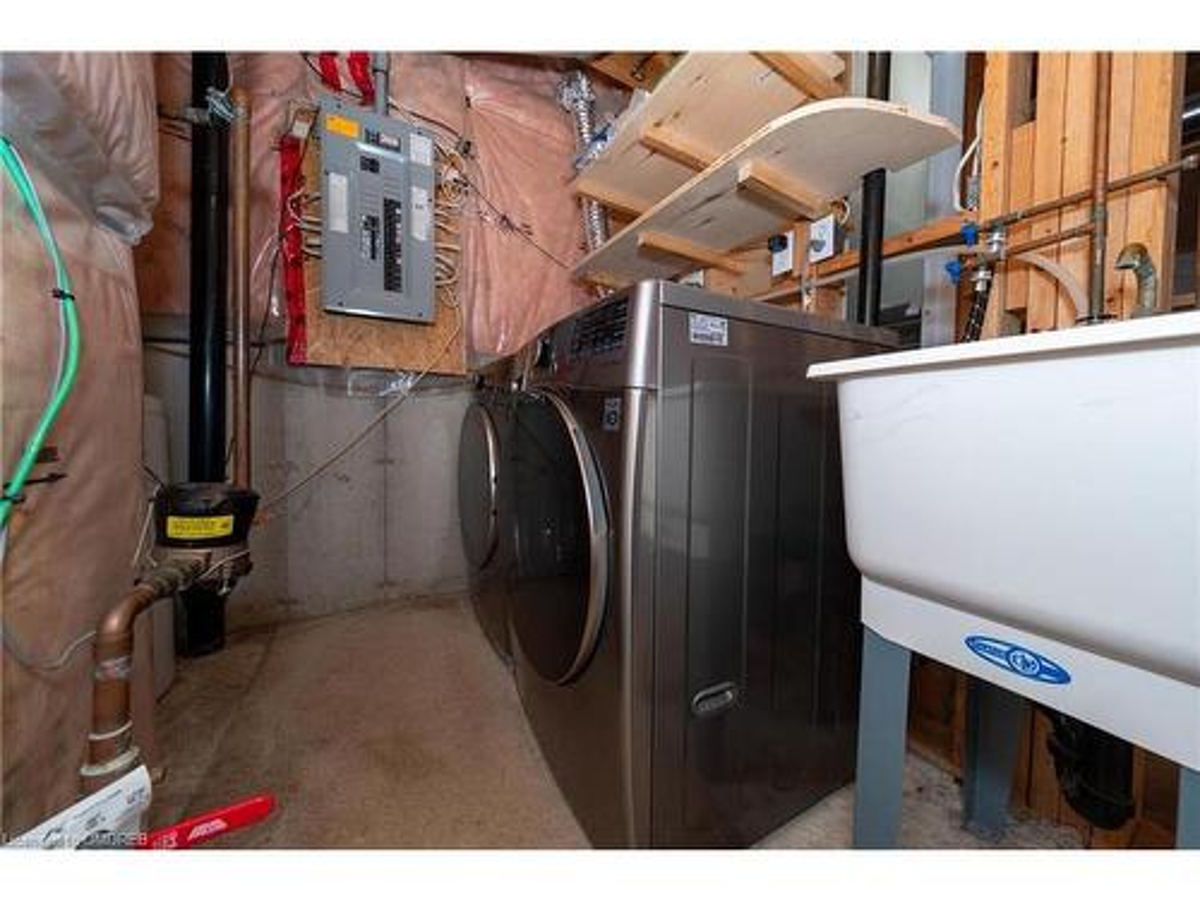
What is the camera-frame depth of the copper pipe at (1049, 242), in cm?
100.5
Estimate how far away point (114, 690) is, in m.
0.67
